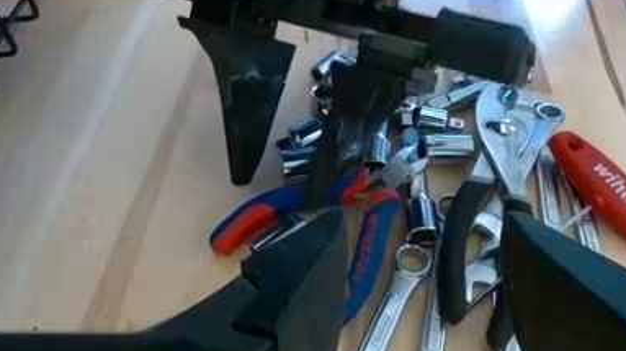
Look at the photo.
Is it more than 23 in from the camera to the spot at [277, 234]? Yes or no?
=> no
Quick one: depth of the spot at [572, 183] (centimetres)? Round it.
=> around 27 cm
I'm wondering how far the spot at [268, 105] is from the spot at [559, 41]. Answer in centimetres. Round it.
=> around 23 cm
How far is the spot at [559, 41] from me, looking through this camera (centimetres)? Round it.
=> around 36 cm
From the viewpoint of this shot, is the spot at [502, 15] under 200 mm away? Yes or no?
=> no
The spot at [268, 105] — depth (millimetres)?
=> around 262 mm
